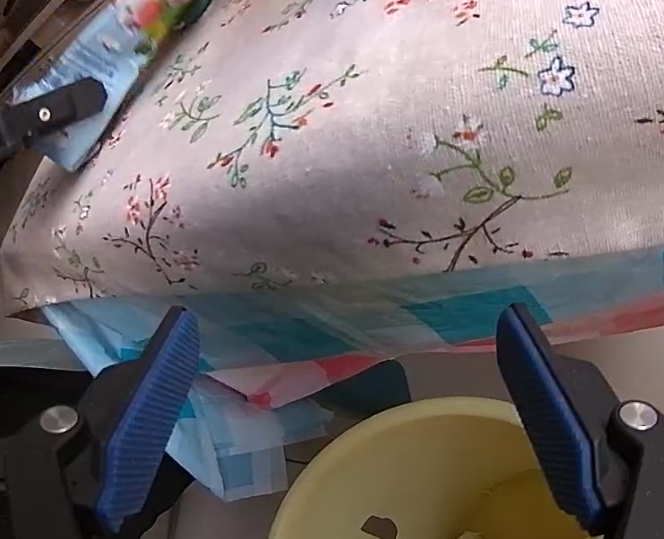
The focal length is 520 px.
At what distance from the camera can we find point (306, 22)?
183 millimetres

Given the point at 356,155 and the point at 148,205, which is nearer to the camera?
the point at 356,155

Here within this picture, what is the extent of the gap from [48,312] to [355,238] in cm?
25.0

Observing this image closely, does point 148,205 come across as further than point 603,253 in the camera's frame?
Yes

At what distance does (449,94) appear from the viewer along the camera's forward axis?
116mm

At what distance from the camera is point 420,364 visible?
22.50 inches

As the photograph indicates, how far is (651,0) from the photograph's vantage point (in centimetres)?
8.8

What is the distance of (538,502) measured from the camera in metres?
0.416

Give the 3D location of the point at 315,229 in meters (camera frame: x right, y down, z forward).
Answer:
(-0.005, -0.012, 0.154)

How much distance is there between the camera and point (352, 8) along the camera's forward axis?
166mm

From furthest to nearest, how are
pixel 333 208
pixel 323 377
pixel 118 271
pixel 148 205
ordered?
pixel 323 377 > pixel 118 271 > pixel 148 205 > pixel 333 208

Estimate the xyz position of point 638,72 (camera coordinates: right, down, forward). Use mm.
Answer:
(65, -40, 90)

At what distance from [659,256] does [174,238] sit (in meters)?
0.180

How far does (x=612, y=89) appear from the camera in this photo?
0.309 ft

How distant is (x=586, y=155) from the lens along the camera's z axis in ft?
0.350

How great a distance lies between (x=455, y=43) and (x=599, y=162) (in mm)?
49

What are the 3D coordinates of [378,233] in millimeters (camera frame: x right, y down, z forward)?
(13, -10, 147)

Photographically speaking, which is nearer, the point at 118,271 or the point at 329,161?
the point at 329,161

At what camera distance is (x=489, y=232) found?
13.7 centimetres

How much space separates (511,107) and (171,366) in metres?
0.092

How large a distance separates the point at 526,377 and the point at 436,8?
0.107m

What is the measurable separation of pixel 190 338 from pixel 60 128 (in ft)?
0.506

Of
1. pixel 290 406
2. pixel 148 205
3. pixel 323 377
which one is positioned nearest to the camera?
pixel 148 205
